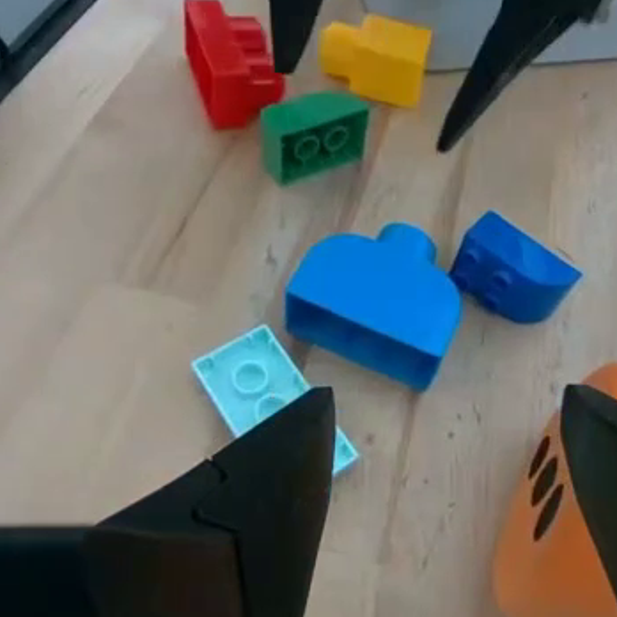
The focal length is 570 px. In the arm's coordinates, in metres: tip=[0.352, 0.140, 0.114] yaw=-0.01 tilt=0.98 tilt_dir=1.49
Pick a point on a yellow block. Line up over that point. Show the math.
Yellow block: at (374, 55)
Where the gripper would land: (387, 546)
Offset right in the picture ≈ -0.012 m
Offset up in the picture ≈ 0.235 m
Picture right, in the arm's axes = (cos(yaw), sin(yaw)) = (cos(-0.01), sin(-0.01)) = (1.000, -0.010)
Picture up, in the arm's axes = (-sin(yaw), cos(yaw)) = (0.010, 1.000)
Move = offset right · picture right + offset up · picture up = -0.012 · (1.000, -0.010) + 0.235 · (0.010, 1.000) = (-0.010, 0.235) m
Target = tip + move = (0.352, 0.140) + (-0.010, 0.235) = (0.342, 0.375) m
Length of the move = √((-0.010)² + 0.235²) = 0.235 m
Lined up before moving (within 0.02 m)? 0.235 ≥ 0.02, so no
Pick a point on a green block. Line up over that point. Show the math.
Green block: at (314, 126)
Where the gripper would land: (387, 546)
Offset right in the picture ≈ -0.039 m
Offset up in the picture ≈ 0.170 m
Picture right, in the arm's axes = (cos(yaw), sin(yaw)) = (cos(-0.01), sin(-0.01)) = (1.000, -0.010)
Picture up, in the arm's axes = (-sin(yaw), cos(yaw)) = (0.010, 1.000)
Move = offset right · picture right + offset up · picture up = -0.039 · (1.000, -0.010) + 0.170 · (0.010, 1.000) = (-0.037, 0.170) m
Target = tip + move = (0.352, 0.140) + (-0.037, 0.170) = (0.315, 0.310) m
Length of the move = √((-0.037)² + 0.170²) = 0.174 m
Lined up before moving (within 0.02 m)? 0.174 ≥ 0.02, so no
